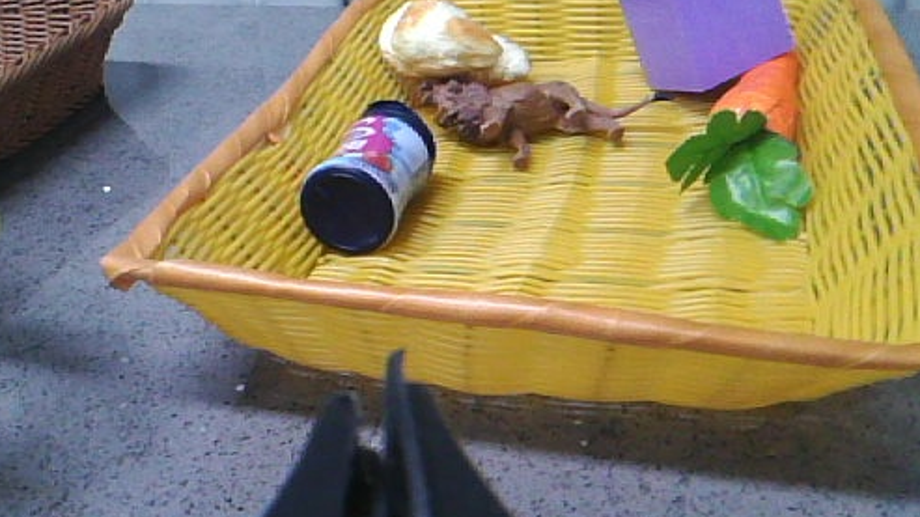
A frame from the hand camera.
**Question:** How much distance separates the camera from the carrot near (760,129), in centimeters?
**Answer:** roughly 44.2 centimeters

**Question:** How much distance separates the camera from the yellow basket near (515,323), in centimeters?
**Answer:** roughly 28.9 centimeters

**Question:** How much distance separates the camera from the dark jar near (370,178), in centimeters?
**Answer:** roughly 41.5 centimeters

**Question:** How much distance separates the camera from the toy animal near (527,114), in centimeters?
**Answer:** roughly 51.2 centimeters

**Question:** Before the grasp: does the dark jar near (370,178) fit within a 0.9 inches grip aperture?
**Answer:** no

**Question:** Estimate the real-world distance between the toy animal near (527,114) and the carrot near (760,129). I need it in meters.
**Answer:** roughly 0.122 meters

